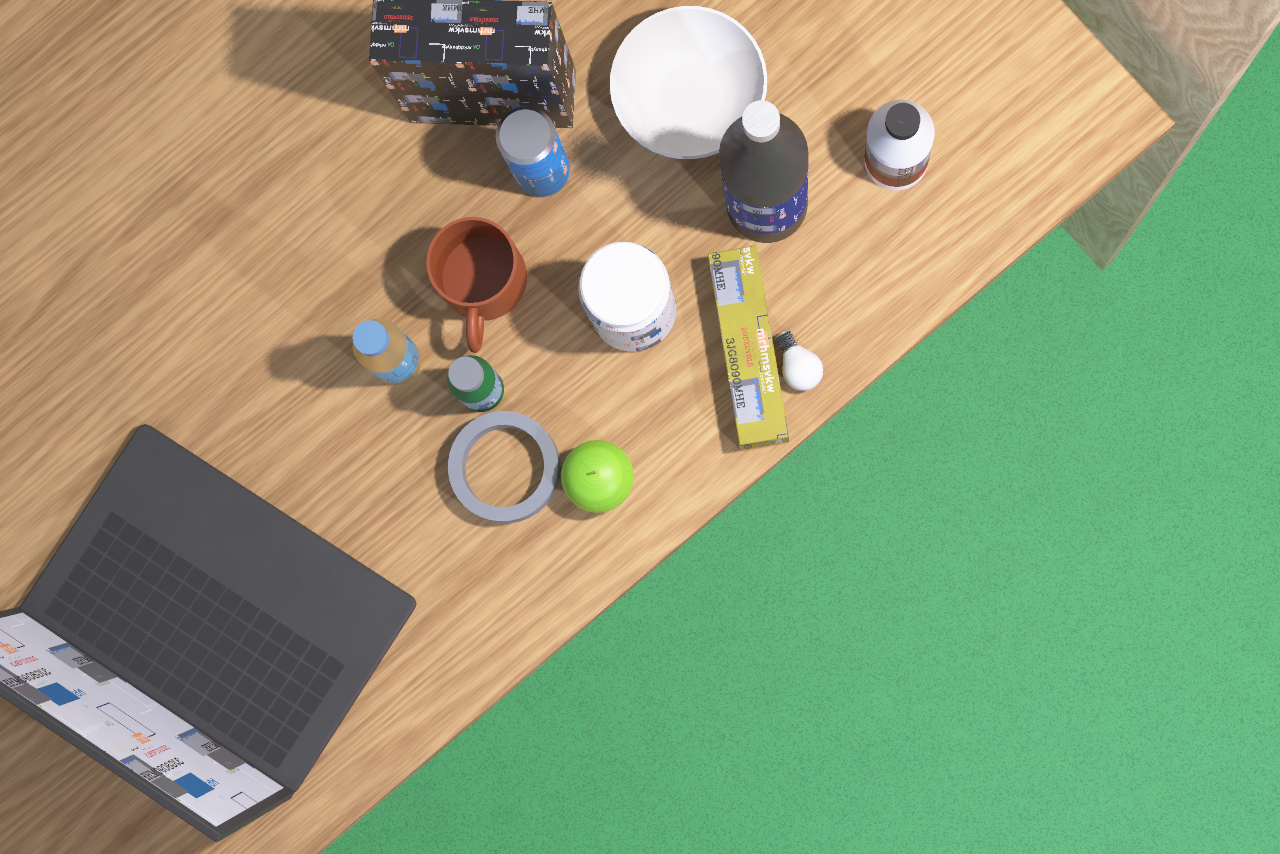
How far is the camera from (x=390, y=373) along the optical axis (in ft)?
6.617

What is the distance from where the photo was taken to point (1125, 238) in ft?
8.811

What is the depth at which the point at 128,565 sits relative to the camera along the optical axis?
6.782ft

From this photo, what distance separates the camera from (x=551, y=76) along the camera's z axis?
6.328ft

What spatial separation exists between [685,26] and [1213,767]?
4.109 feet

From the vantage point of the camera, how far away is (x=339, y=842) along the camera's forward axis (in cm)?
284.2

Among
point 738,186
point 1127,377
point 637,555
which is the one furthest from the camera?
point 1127,377

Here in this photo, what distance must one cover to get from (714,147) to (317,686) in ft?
2.015

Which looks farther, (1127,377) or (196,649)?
(1127,377)

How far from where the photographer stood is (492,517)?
2.037 m

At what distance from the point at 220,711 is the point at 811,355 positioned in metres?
0.631

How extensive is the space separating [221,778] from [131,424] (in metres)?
0.358

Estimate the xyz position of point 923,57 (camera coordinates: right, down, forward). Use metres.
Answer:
(0.265, -0.345, 2.086)

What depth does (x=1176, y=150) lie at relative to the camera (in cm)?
226.5

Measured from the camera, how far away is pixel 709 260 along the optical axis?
2.037m

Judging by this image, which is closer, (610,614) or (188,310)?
(188,310)

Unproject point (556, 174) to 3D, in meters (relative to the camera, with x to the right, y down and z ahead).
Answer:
(-0.076, -0.231, 2.039)
